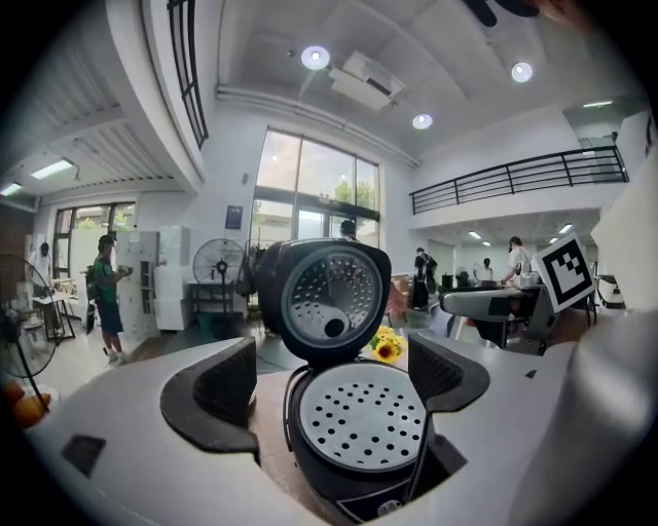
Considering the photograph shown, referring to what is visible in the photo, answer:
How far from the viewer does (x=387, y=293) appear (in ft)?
1.180

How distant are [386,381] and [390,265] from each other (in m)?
0.261

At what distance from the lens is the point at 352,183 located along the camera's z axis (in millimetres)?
4130

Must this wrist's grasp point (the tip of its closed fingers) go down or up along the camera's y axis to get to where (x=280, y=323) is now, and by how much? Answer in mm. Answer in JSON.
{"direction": "down", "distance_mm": 61}

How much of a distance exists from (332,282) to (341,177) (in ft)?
14.320

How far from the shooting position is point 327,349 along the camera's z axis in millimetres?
310

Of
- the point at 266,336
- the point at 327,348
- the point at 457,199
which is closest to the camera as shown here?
the point at 327,348

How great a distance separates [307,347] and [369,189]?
4958mm

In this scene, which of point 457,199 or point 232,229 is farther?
point 457,199

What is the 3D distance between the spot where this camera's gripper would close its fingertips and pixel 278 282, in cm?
18.5

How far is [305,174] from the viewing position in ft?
11.385

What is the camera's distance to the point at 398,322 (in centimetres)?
282.2

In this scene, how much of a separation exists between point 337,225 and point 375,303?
3703 mm

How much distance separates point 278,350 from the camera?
1.807 m

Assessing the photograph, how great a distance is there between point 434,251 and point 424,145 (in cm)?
396.5

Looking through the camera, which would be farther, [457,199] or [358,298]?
[457,199]

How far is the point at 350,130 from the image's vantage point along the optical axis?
3.383 meters

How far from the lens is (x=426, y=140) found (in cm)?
394.2

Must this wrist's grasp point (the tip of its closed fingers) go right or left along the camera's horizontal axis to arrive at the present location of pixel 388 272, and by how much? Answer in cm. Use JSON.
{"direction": "right", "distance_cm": 11.6}

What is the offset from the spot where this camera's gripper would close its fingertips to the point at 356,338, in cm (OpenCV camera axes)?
(4.4, 12.9, 23.4)

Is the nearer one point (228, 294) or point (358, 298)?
point (358, 298)

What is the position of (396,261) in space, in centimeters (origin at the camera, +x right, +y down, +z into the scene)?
(188.9, -0.3, 455.4)

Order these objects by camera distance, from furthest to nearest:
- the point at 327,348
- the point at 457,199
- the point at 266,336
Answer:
1. the point at 457,199
2. the point at 266,336
3. the point at 327,348

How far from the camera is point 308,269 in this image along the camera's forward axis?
0.927ft

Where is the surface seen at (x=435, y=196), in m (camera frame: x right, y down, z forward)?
(3.108, -1.998, 4.103)

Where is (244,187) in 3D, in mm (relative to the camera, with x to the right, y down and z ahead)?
(-1748, -1445, 2621)

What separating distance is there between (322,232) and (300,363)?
2.838m
